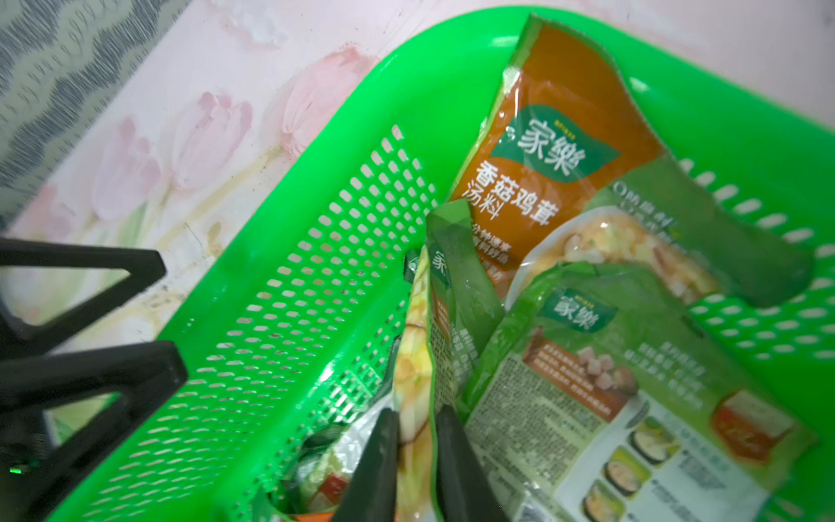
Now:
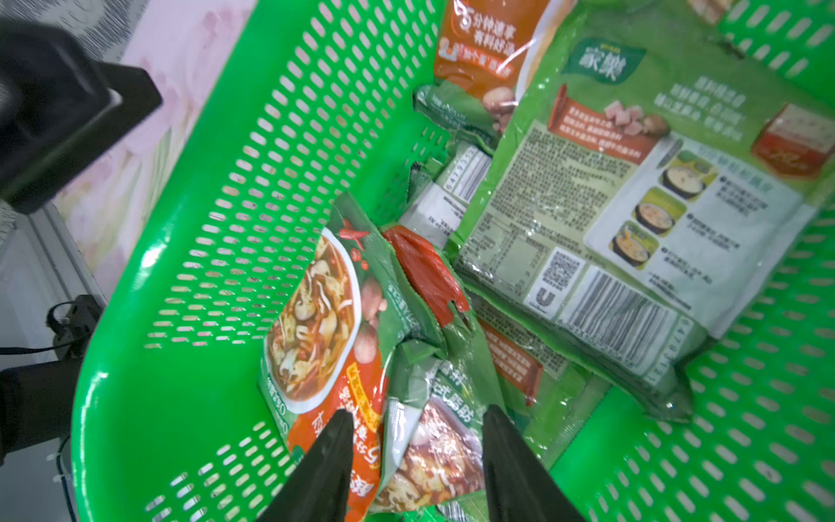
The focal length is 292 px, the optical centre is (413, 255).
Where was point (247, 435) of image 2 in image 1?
out of view
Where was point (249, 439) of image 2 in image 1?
out of view
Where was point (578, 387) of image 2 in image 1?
out of view
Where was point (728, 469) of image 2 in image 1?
out of view
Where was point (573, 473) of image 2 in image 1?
out of view
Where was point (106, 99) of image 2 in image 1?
moved
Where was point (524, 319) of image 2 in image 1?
out of view
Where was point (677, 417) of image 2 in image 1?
out of view
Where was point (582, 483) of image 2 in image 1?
out of view
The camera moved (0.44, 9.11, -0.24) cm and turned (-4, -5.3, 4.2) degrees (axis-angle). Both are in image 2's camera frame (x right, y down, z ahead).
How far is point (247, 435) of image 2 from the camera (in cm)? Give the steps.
Same point in image 1: out of view, so can't triangulate
Depth ≈ 19.7 cm
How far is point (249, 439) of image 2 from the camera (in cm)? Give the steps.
Same point in image 1: out of view, so can't triangulate
Depth ≈ 19.6 cm
